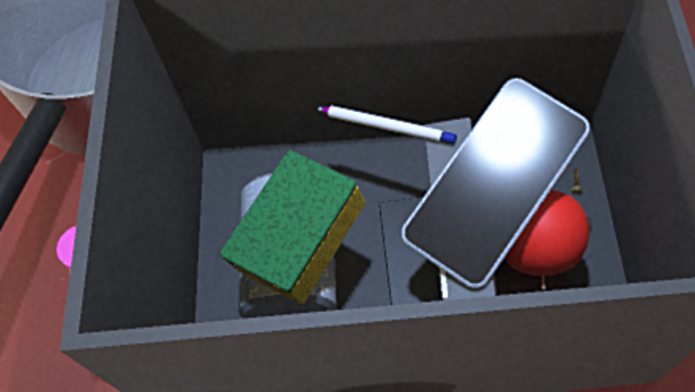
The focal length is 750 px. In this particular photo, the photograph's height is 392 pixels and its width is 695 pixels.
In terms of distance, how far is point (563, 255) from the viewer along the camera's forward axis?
0.544 meters

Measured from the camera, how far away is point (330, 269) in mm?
595

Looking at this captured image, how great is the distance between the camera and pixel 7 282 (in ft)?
2.205

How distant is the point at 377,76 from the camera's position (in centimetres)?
62.4

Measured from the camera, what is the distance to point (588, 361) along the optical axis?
506 mm

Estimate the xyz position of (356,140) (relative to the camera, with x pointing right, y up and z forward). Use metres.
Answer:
(0.011, 0.052, 0.708)

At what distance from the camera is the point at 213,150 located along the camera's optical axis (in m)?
0.715

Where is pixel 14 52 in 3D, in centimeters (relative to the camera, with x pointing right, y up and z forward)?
(-29.8, 13.1, 74.2)

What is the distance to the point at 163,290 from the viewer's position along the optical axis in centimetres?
55.9

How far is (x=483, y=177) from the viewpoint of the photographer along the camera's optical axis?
1.772 ft

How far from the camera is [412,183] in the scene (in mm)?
682
